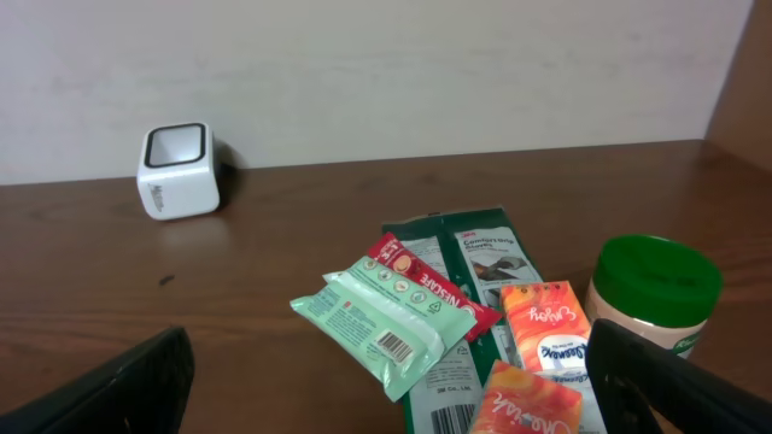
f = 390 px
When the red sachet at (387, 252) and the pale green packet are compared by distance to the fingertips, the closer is the pale green packet.
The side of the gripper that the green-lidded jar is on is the right.
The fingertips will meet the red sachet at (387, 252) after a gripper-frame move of 0.3 centimetres right, 12.0 centimetres down and 26.1 centimetres forward.
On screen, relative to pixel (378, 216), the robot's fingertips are lower.
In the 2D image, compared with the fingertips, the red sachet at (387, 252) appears higher.
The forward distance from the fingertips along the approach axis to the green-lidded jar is 13.1 centimetres.
